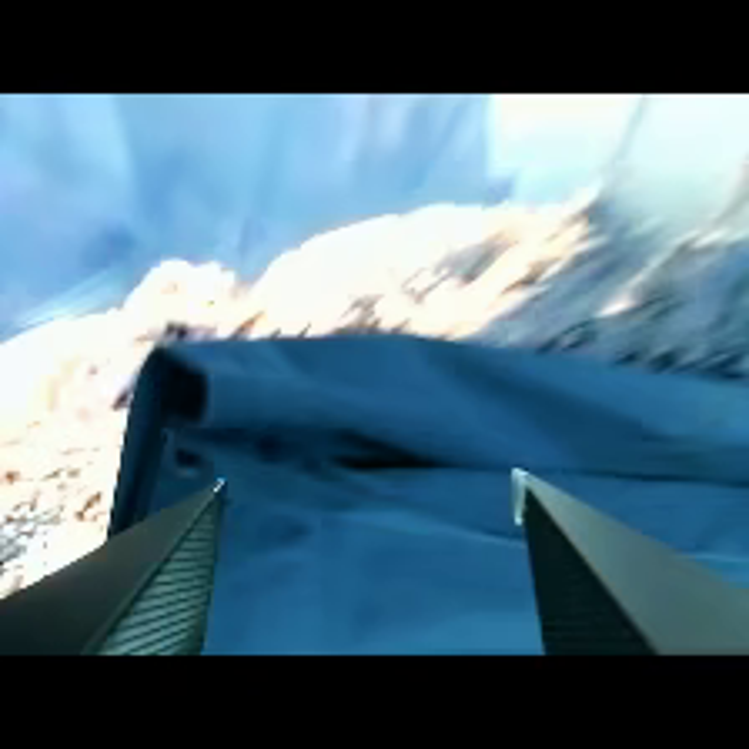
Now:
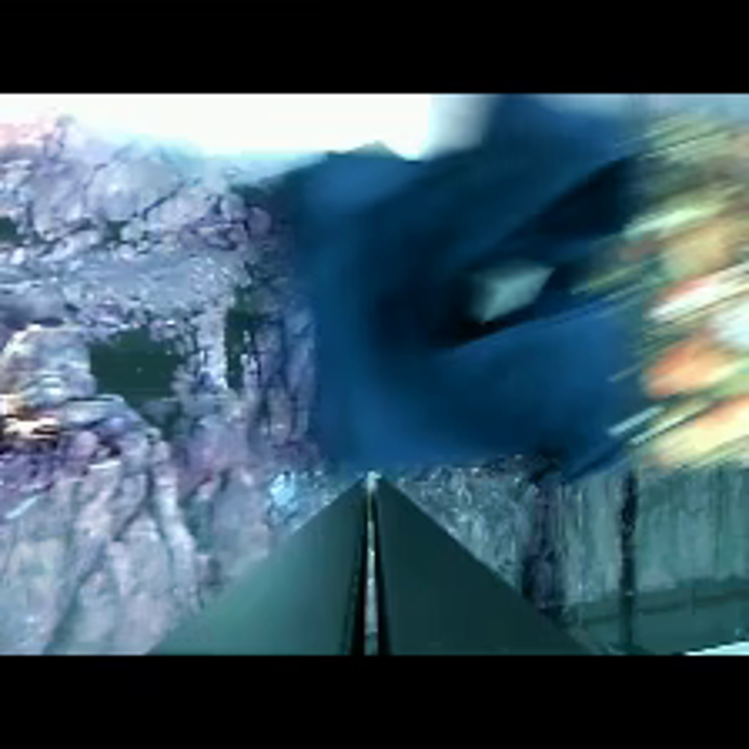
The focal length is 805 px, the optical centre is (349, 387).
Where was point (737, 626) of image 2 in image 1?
out of view
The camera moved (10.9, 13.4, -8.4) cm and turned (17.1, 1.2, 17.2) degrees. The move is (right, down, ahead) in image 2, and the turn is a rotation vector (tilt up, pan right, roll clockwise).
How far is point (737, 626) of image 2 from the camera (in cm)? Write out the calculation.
Same point in image 1: out of view, so can't triangulate
Estimated depth ≈ 48.0 cm
